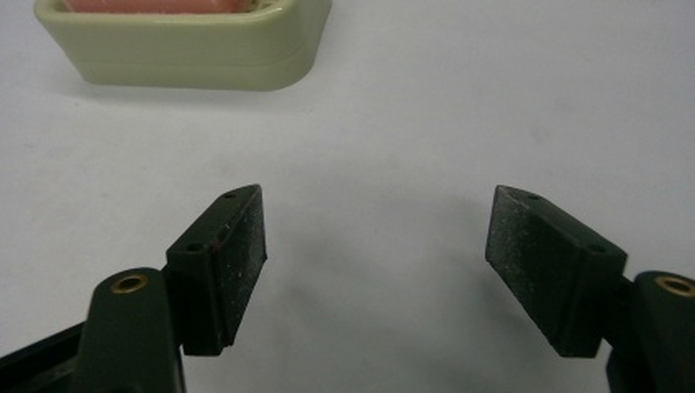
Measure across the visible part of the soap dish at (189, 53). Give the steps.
Actual span ≈ 11.5 cm
Edge pixels: (61, 45), (317, 45)
Apparent span = 317 - 61 = 256 px
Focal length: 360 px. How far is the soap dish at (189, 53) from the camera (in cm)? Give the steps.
Depth = focal length · actual span / apparent span = 360 · 11.5 / 256 = 16.2 cm
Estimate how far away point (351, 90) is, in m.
0.157
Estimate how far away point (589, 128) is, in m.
0.136
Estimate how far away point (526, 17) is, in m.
0.174
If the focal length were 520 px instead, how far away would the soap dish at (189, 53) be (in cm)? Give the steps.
Depth = focal length · actual span / apparent span = 520 · 11.5 / 256 = 23.4 cm
